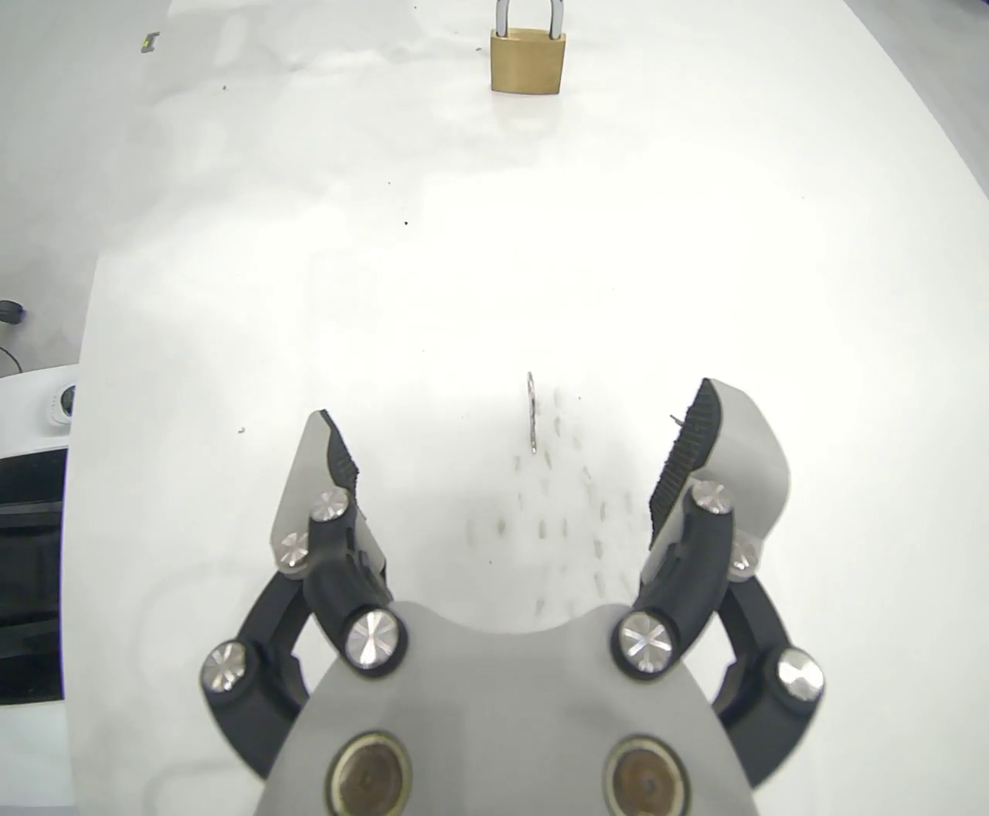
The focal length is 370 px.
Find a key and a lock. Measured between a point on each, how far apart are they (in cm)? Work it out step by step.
Key: pixel (532, 413), depth ≈ 17.0 cm
Lock: pixel (528, 59), depth ≈ 22.0 cm
Offset in the image plane ≈ 21.8 cm
Depth offset = 22.0 − 17.0 = 5.0 cm
Distance = √(offset in the image plane² + depth offset²) = √(21.8² + 5.0²) = 22.4 cm
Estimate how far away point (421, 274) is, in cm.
19.5
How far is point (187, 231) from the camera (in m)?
0.204
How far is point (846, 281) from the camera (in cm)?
19.8
